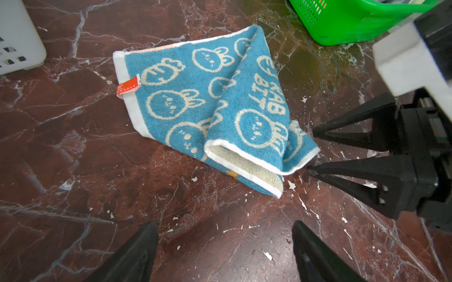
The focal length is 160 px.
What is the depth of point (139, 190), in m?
0.169
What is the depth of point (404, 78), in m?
0.097
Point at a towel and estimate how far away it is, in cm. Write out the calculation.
Pixel: (207, 104)
Edge pixels: (160, 142), (280, 85)
Apparent size = sqrt((280 - 160)^2 + (142 - 85)^2) = 133 px
Physical size: about 17.2 cm
Depth = focal length * physical size / apparent size = 160 * 17.2 / 133 = 20.7 cm
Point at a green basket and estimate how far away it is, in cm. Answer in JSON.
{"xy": [338, 21], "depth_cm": 28.1}
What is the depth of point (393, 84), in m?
0.103
